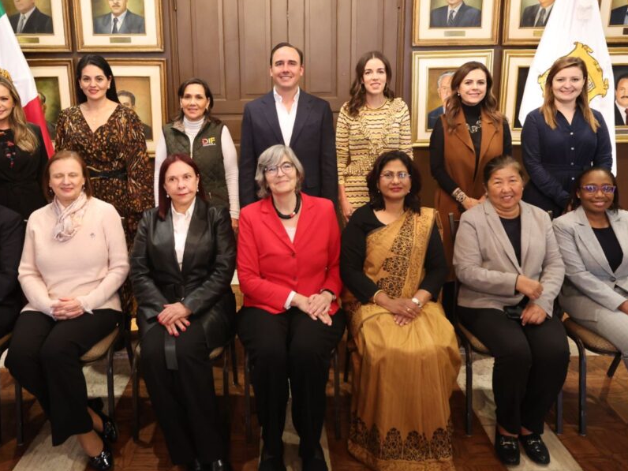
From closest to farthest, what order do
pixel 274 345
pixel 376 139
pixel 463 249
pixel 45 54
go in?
1. pixel 274 345
2. pixel 463 249
3. pixel 376 139
4. pixel 45 54

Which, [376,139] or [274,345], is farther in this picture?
[376,139]

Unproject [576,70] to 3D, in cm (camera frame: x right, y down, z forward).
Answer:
(162, -102, 335)

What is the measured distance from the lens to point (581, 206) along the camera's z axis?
3.04 meters

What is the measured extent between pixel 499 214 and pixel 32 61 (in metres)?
4.33

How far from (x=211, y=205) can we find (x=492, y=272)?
153 cm

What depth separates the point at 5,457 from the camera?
8.57ft

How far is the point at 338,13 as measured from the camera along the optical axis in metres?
4.86

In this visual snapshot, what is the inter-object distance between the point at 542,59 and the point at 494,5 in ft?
2.31

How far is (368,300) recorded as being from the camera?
278 centimetres

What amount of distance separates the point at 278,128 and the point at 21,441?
227 centimetres

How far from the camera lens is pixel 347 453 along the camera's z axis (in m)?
2.71

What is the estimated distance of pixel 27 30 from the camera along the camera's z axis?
15.4 ft

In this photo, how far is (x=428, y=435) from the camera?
2.52 m

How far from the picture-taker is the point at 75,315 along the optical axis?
2.62 meters

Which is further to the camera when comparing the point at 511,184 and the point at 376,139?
the point at 376,139

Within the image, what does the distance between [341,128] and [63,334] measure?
213cm

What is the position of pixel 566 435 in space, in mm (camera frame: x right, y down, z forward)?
(1313, 1043, 2861)

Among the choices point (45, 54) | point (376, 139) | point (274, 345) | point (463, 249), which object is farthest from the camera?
point (45, 54)

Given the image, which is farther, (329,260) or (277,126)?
(277,126)

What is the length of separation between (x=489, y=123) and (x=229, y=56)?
2.60 metres

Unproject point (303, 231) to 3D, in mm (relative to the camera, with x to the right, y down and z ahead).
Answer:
(-57, -21, 2743)

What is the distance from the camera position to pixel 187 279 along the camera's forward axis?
273 centimetres
